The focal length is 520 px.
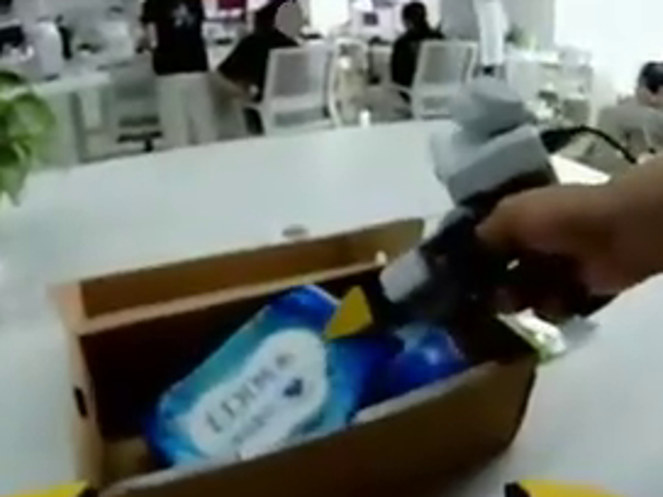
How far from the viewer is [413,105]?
3348 millimetres

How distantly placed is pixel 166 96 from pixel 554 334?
2.818m

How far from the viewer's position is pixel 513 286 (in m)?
0.296

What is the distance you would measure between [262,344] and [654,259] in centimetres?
25.8

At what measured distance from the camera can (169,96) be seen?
9.323 feet

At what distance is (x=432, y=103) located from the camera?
3.370 m

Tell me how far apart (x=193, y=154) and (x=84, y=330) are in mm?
851

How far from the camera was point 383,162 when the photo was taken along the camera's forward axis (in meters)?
1.032

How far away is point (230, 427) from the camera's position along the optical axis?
0.319 m

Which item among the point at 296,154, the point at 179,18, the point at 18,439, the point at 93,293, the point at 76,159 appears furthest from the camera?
the point at 76,159

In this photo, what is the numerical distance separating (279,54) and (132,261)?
7.636ft

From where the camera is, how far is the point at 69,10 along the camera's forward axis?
5.706 meters

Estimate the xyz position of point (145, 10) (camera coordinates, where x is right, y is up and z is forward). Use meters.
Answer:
(-1.079, 1.407, 2.676)

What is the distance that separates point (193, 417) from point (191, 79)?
2816 millimetres

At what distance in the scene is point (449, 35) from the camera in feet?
11.941

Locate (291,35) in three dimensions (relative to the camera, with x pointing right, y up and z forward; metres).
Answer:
(-0.236, 1.309, 2.983)

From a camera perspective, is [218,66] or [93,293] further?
[218,66]

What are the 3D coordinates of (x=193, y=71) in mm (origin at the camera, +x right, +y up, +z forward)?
(-793, 1036, 2824)

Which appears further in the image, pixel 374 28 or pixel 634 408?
pixel 374 28

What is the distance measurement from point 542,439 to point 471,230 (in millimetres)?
190

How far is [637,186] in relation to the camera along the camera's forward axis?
229mm

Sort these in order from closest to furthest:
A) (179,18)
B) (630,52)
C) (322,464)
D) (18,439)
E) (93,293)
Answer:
(322,464) → (18,439) → (93,293) → (179,18) → (630,52)

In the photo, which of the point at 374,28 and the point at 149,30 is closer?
the point at 149,30
